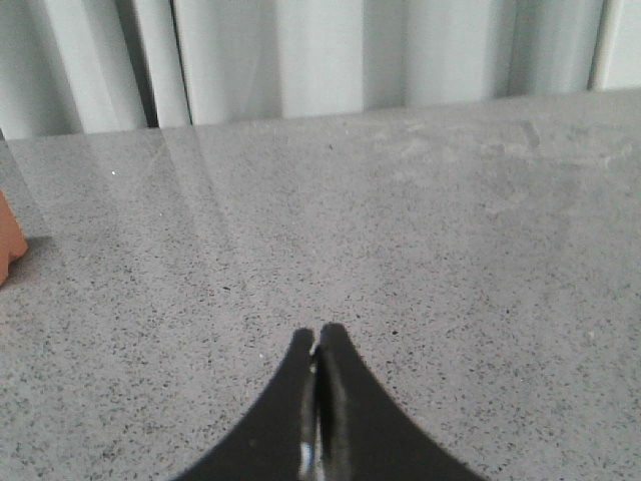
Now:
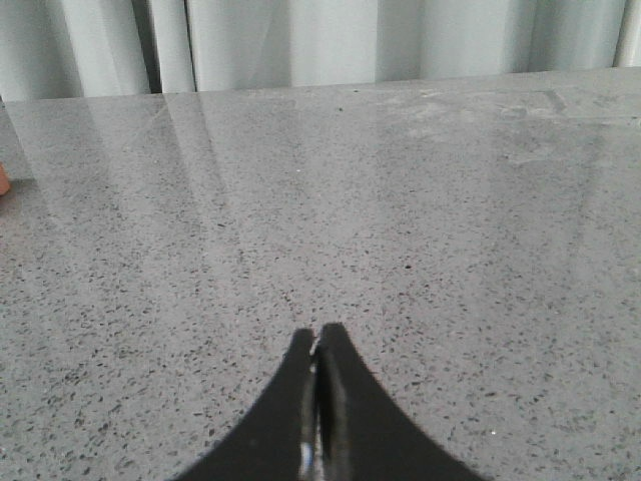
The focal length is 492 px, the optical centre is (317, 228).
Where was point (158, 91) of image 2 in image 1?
[155, 125]
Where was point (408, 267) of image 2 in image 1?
[394, 332]
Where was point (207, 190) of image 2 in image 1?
[211, 247]
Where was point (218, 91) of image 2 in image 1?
[213, 125]
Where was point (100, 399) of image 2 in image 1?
[135, 475]
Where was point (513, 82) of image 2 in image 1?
[492, 111]
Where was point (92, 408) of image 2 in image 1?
out of view
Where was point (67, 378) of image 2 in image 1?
[104, 455]
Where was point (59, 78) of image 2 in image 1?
[59, 114]
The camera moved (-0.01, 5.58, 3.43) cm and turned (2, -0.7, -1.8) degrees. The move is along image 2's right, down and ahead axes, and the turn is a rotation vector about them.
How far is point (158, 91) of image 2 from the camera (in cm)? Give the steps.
In image 1: (155, 125)
Lens distortion: small
Corrected for the turn = (155, 125) rotated by (-2, 0.7, 1.8) degrees = (166, 138)
Shift in y = 138 - 91 = 47 px
Pixels from centre = 138 - 228 = -90 px
Depth = (focal length * move down - pixels from centre * move ahead) / shift = (492 * 5.58 - (-90) * 3.43) / 47 = (2745.36 - (-308.7)) / 47 = 3054.06 / 47 = 65.0 cm
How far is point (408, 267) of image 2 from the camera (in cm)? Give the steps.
In image 1: (394, 332)
Lens distortion: small
Corrected for the turn = (394, 332) rotated by (-2, 0.7, 1.8) degrees = (397, 353)
Shift in y = 353 - 267 = 86 px
Pixels from centre = 353 - 228 = 125 px
Depth = (focal length * move down - pixels from centre * move ahead) / shift = (492 * 5.58 - 125 * 3.43) / 86 = (2745.36 - 428.75) / 86 = 2316.61 / 86 = 26.9 cm
